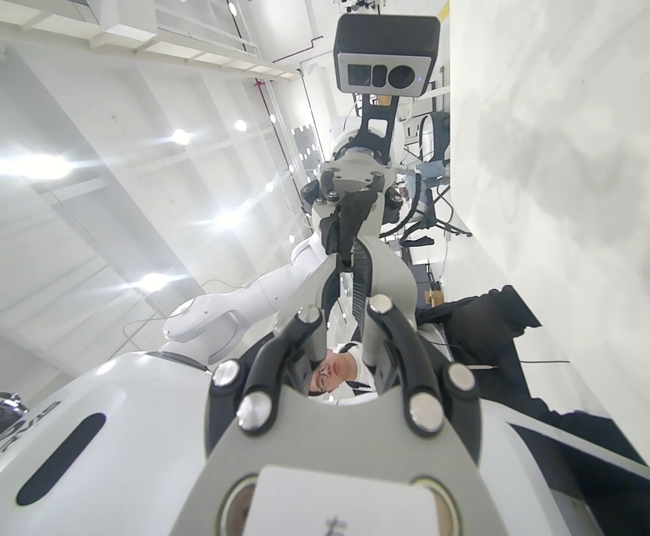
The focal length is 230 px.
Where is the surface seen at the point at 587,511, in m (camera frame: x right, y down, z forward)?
(0.305, 0.328, 0.276)

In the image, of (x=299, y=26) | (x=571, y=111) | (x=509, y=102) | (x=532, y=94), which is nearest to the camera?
(x=571, y=111)

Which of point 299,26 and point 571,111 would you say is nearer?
point 571,111

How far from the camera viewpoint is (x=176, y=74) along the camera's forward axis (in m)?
4.29

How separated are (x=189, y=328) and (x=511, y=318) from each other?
2.933ft

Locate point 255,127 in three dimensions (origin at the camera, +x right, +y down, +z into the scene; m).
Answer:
(-2.354, -3.240, 5.930)

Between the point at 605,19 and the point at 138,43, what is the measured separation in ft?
19.16

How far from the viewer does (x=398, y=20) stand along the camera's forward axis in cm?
15.0

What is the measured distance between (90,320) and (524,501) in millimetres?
5342

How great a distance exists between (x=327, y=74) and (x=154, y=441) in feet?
23.51

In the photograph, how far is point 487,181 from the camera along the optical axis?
277mm

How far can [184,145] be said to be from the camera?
434.0 centimetres

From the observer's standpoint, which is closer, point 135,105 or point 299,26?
point 135,105

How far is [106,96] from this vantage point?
3.45m

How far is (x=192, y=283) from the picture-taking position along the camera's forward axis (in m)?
4.51

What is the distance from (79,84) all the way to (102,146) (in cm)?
85.1

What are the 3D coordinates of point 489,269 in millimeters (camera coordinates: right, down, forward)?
(1399, 180, 2178)

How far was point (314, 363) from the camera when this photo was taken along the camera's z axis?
3.46 inches

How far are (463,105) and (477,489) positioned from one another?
0.40m

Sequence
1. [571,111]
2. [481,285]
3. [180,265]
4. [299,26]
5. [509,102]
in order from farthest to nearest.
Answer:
[299,26] → [180,265] → [481,285] → [509,102] → [571,111]

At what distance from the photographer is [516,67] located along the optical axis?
195 mm

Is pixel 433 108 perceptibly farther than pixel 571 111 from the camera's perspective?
Yes

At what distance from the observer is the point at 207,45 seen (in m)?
4.30
